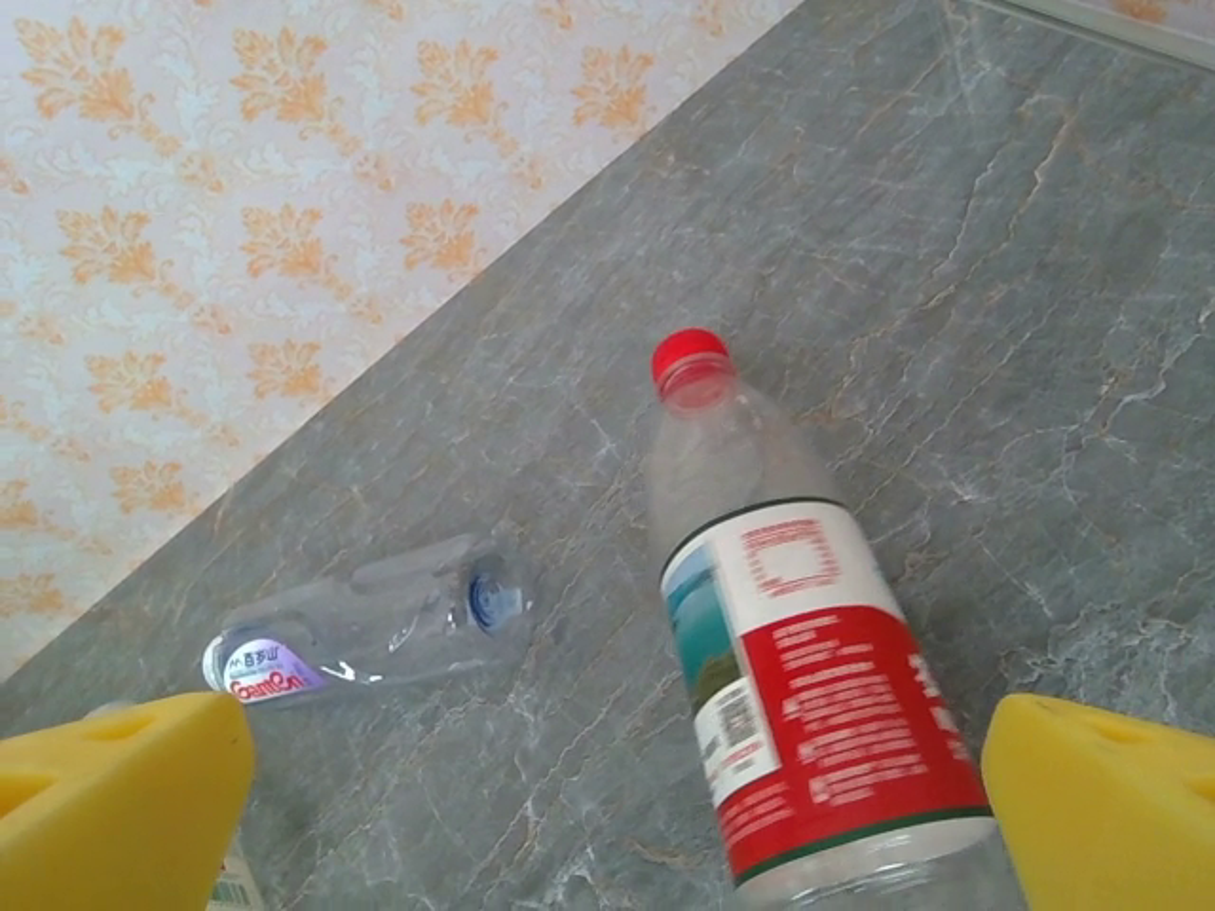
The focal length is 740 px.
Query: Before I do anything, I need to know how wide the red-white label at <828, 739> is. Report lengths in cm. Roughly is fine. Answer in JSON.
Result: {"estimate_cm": 6}
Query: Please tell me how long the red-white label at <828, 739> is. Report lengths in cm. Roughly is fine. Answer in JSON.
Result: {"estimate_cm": 9}
